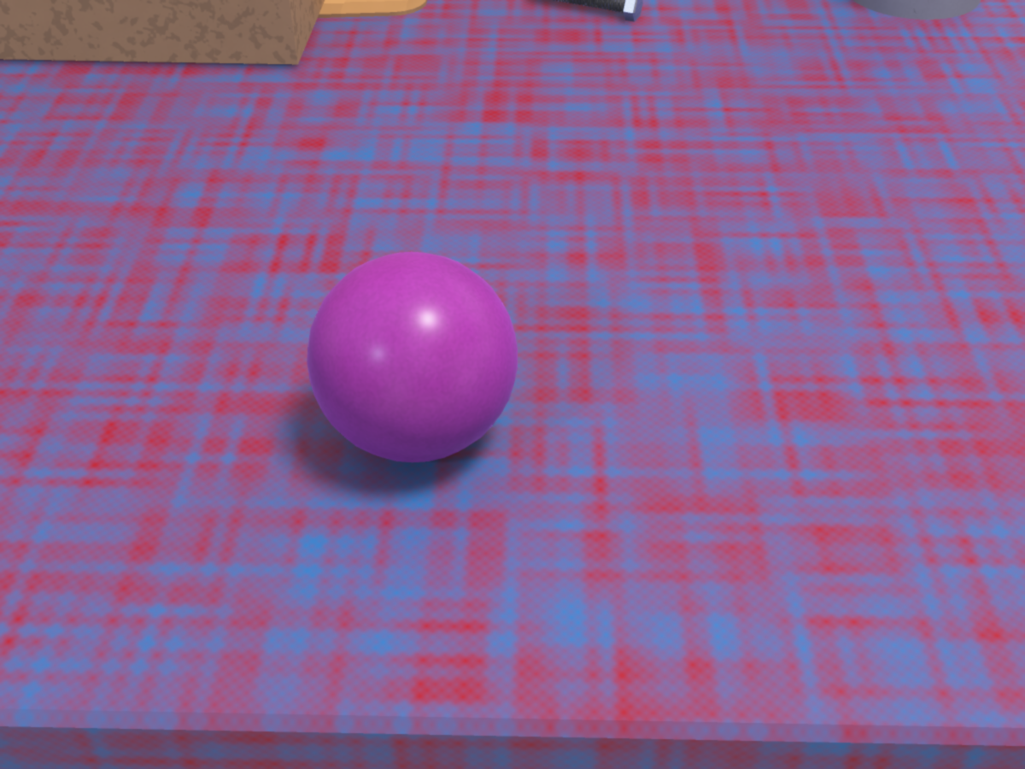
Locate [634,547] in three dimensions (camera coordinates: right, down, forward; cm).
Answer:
(2.2, 3.0, 21.9)

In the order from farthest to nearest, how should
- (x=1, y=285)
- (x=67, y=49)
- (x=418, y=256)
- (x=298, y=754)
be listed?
(x=67, y=49)
(x=1, y=285)
(x=418, y=256)
(x=298, y=754)

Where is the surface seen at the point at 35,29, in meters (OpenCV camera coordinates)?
(-0.143, -0.106, 0.361)

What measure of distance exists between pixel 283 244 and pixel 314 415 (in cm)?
6.4

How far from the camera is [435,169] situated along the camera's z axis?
32.0 centimetres

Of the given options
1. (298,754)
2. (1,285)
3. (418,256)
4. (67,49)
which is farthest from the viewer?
(67,49)

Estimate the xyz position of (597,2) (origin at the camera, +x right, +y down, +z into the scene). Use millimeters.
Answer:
(27, -123, 389)

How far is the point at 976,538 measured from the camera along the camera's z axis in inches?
8.66

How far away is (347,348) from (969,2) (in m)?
0.28

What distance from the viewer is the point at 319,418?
24.6 cm

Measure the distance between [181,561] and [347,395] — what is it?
0.04 m

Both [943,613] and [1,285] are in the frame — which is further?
[1,285]

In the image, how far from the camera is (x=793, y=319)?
0.27 m

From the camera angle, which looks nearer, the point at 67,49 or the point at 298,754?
the point at 298,754

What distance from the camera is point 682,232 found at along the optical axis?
0.30 meters

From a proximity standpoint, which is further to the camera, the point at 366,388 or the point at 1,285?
the point at 1,285

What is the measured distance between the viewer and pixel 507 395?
22.5 cm

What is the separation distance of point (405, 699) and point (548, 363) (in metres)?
0.09

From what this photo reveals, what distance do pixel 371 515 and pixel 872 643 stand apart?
0.09 meters

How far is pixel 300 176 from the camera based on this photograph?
31.8cm

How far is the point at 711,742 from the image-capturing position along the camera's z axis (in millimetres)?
192

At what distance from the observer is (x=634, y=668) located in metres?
0.20

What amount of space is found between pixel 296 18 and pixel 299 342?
14.0 centimetres
